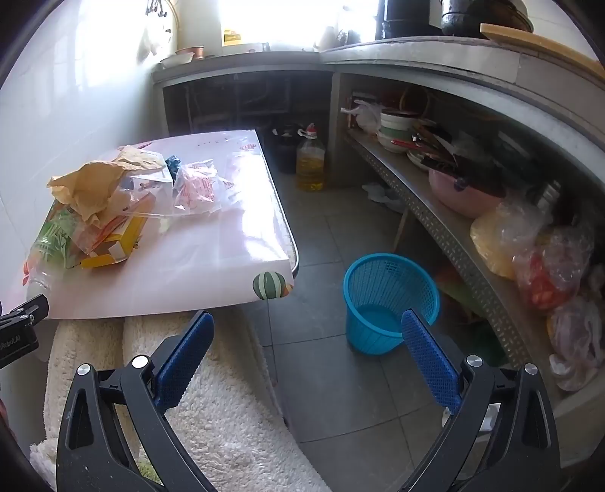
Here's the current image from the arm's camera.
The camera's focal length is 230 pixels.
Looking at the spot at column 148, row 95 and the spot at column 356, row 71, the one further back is the spot at column 148, row 95.
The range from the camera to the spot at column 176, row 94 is 105 cm.
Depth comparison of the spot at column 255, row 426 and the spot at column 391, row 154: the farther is the spot at column 391, row 154.
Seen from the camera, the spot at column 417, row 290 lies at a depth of 58 cm.
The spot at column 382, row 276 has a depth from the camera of 63 cm.
